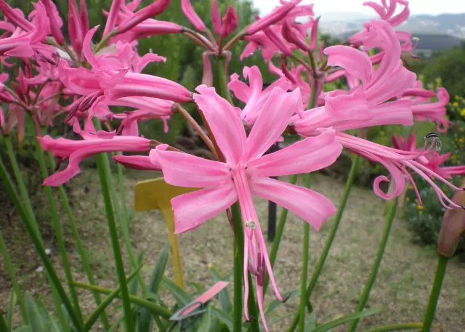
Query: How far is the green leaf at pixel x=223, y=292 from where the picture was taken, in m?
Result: 0.521 meters
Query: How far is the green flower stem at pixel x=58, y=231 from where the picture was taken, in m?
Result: 0.457 meters
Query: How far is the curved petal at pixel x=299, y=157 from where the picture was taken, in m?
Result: 0.288 meters
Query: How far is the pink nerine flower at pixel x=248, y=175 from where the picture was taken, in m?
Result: 0.293 meters
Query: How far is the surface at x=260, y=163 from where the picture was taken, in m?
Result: 0.291 meters
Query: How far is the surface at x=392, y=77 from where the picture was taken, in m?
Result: 0.301 meters
